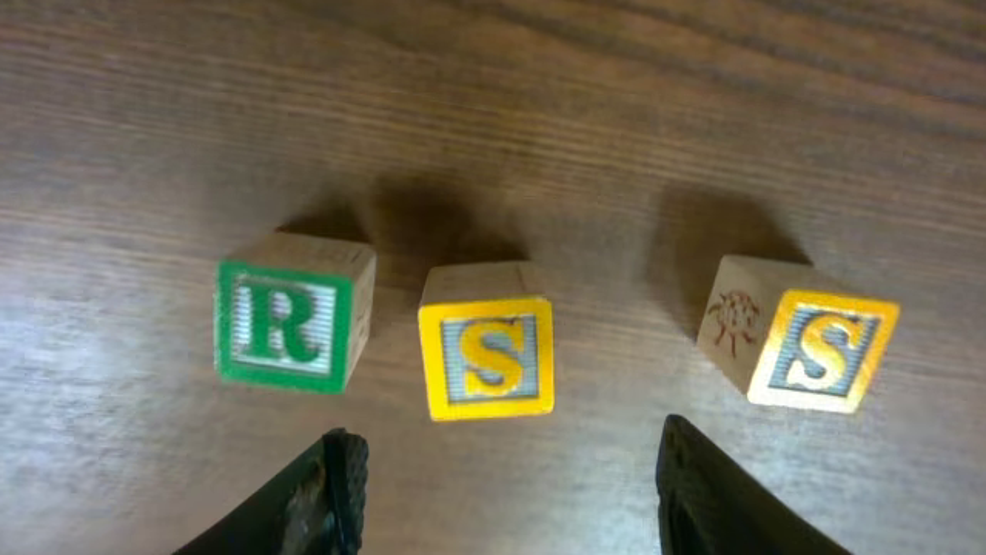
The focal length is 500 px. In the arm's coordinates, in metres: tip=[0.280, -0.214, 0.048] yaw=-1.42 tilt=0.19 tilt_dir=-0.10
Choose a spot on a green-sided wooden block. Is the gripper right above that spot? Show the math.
Green-sided wooden block: at (293, 282)
Where the gripper would land: (484, 387)
Error right in the image ≈ -0.044 m
Error up in the image ≈ 0.026 m
Image right, in the arm's axes = (cos(yaw), sin(yaw)) = (cos(-1.42), sin(-1.42)) = (0.150, -0.989)
Image up, in the arm's axes = (-sin(yaw), cos(yaw)) = (0.989, 0.150)
Move = error right · image right + error up · image up = -0.044 · (0.150, -0.989) + 0.026 · (0.989, 0.150) = (0.019, 0.047) m
Goal = tip + move = (0.280, -0.214) + (0.019, 0.047) = (0.299, -0.167) m
Length of the move = √(0.019² + 0.047²) = 0.051 m
Lined up (within 0.02 m)? 0.051 ≥ 0.02, so no
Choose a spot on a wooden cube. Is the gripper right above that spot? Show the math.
Wooden cube: at (795, 333)
Where the gripper would land: (484, 387)
Error right in the image ≈ 0.075 m
Error up in the image ≈ 0.013 m
Image right, in the arm's axes = (cos(yaw), sin(yaw)) = (cos(-1.42), sin(-1.42)) = (0.150, -0.989)
Image up, in the arm's axes = (-sin(yaw), cos(yaw)) = (0.989, 0.150)
Move = error right · image right + error up · image up = 0.075 · (0.150, -0.989) + 0.013 · (0.989, 0.150) = (0.024, -0.072) m
Goal = tip + move = (0.280, -0.214) + (0.024, -0.072) = (0.304, -0.286) m
Length of the move = √(0.024² + (-0.072)²) = 0.076 m
Lined up (within 0.02 m)? 0.076 ≥ 0.02, so no
